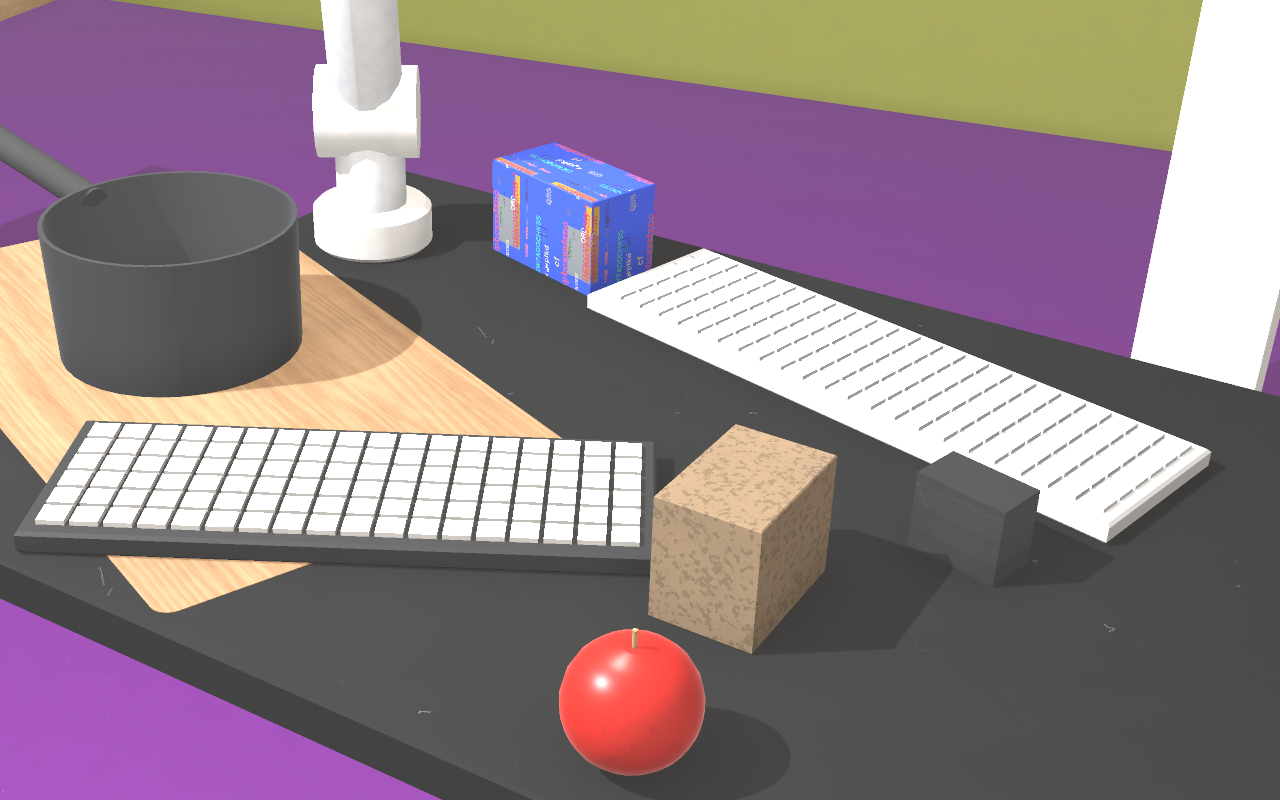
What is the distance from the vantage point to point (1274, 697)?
0.843m

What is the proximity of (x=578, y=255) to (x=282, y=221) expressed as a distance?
0.221 metres

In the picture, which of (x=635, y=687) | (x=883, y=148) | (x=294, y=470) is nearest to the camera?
(x=635, y=687)

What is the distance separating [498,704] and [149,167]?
3.108 metres

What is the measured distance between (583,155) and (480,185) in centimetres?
239.5

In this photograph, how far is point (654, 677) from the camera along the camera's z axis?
744mm

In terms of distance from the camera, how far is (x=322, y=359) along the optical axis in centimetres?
113.4

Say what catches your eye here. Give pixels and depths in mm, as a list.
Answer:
- pot (172,305): 1046 mm

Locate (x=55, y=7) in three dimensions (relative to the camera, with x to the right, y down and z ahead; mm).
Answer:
(-1706, -1146, 4766)

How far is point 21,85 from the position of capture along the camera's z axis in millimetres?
4136

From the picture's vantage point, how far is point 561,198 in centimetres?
122.7

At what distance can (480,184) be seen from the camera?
11.981ft

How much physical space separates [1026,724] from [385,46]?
2.239ft

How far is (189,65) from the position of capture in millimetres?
4331

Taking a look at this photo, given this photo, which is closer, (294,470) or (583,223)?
(294,470)

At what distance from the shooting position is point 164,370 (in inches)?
42.05

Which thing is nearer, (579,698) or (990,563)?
(579,698)

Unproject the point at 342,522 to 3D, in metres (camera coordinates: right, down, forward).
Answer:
(-0.169, 0.070, 0.929)
